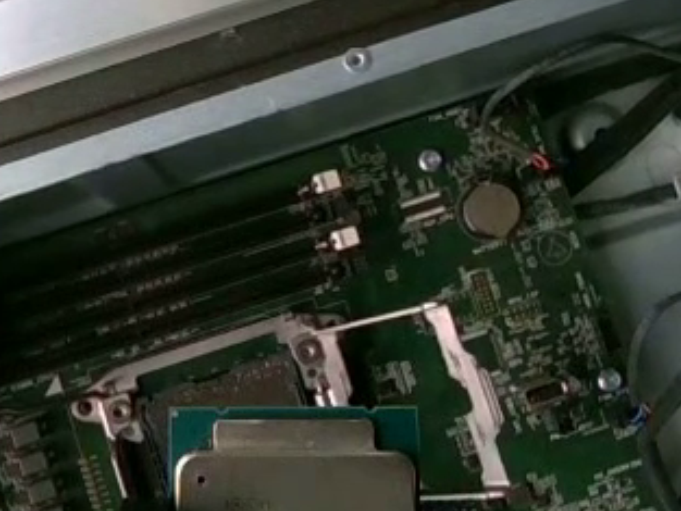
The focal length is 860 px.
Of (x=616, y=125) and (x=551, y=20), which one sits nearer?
(x=551, y=20)

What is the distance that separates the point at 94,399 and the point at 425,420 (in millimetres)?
119

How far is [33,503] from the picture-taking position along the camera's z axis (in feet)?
0.981

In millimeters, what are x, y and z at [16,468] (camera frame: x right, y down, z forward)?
(-116, 77, 302)

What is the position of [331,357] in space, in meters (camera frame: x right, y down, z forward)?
(-0.004, 0.036, 0.307)

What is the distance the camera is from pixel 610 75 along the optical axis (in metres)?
0.339

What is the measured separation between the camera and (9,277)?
0.303 meters

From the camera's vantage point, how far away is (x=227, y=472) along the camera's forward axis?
0.500 ft

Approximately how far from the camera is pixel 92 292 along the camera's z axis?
1.003 ft

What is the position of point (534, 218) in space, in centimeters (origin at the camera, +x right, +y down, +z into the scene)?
(7.0, -1.4, 32.2)

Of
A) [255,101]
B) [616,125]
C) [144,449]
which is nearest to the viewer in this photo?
[255,101]

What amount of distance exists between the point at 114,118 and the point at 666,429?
25.2 centimetres

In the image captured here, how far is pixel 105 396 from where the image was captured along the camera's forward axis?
30.4cm

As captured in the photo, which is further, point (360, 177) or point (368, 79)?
point (360, 177)

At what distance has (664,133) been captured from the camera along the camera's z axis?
344 mm

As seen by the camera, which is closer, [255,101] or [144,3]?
[255,101]

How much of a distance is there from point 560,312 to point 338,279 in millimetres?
81

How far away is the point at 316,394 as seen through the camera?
0.307 m

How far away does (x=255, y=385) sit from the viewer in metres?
0.308

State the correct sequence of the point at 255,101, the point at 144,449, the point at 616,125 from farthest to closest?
the point at 616,125, the point at 144,449, the point at 255,101

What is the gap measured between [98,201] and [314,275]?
8.1 cm

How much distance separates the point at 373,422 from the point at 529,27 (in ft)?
0.270

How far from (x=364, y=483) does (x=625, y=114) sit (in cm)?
22.9
